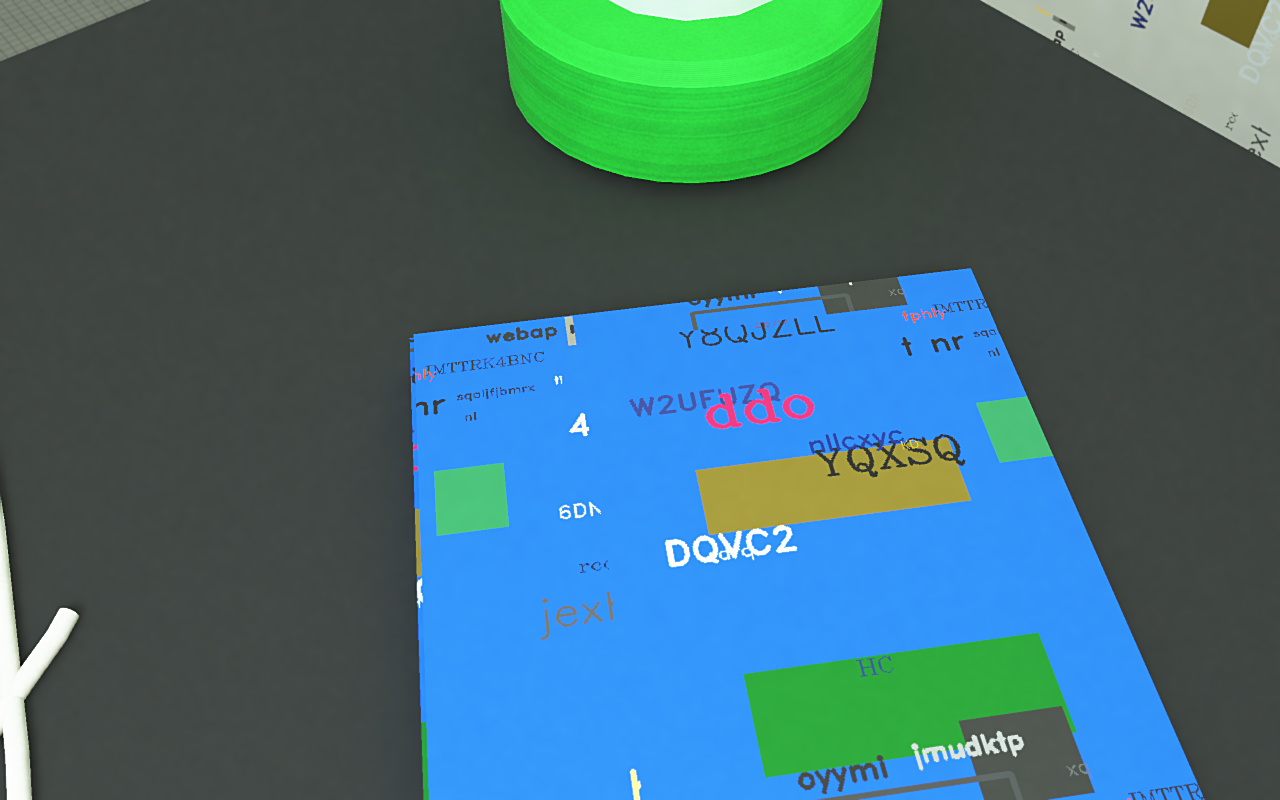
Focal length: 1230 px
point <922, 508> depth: 22.3 cm
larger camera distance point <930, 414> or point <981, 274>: point <981, 274>
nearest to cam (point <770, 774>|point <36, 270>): point <770, 774>
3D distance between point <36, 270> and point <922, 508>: 20.4 cm
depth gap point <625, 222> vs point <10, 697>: 7.7 cm
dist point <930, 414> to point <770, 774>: 7.9 cm
